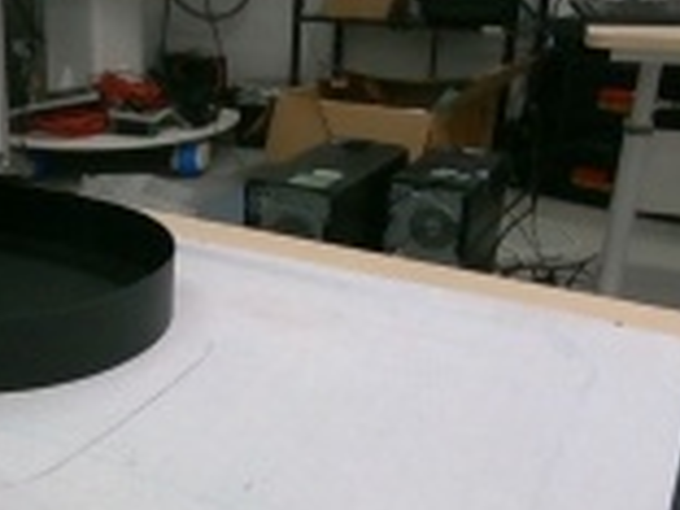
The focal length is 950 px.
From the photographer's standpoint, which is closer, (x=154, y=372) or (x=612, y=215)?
(x=154, y=372)

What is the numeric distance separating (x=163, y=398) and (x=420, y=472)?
3.66 inches

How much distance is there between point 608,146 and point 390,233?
1193 millimetres

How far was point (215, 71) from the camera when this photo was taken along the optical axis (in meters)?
3.362

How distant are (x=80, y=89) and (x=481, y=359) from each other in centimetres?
289.3

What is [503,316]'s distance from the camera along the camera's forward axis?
425 millimetres

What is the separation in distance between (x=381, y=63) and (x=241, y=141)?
52.9cm

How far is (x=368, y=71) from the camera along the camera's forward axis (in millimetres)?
3363

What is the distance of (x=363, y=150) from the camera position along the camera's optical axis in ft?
6.269

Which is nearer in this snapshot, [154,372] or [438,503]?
[438,503]

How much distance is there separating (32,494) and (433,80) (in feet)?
9.951

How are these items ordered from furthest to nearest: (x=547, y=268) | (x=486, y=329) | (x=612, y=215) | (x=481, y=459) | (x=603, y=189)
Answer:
(x=603, y=189) > (x=547, y=268) > (x=612, y=215) > (x=486, y=329) > (x=481, y=459)

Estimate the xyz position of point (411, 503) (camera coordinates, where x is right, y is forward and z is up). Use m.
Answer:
(0.020, 0.286, -0.073)

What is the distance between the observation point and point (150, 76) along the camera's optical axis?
10.615ft

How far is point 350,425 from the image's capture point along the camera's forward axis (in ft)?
1.073

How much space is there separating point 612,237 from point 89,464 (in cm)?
165.4

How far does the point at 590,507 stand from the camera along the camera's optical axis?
293mm

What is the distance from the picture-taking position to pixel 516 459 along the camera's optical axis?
0.315 meters

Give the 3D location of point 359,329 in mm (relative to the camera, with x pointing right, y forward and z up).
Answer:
(7, 404, -31)

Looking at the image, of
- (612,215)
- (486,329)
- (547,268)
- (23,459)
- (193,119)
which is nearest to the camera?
(23,459)

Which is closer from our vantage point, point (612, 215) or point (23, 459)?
point (23, 459)

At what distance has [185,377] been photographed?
34.9 cm

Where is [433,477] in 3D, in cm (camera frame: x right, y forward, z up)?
(2.7, 30.1, -6.9)
